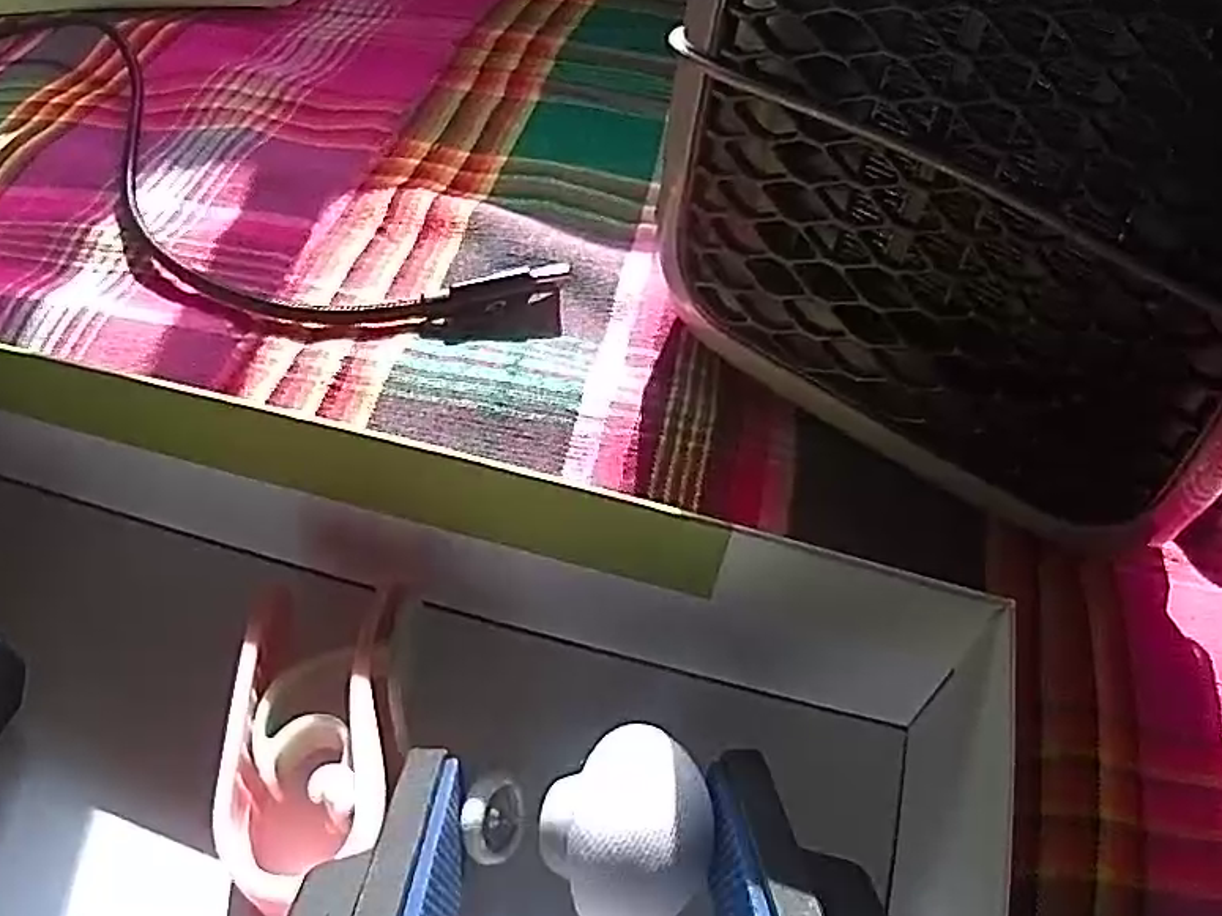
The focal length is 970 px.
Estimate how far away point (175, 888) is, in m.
0.12
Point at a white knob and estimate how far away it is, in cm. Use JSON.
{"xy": [622, 826], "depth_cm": 10.4}
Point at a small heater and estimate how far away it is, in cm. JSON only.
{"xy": [1068, 51], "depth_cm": 10.4}
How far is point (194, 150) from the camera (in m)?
0.23
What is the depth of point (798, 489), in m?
0.17
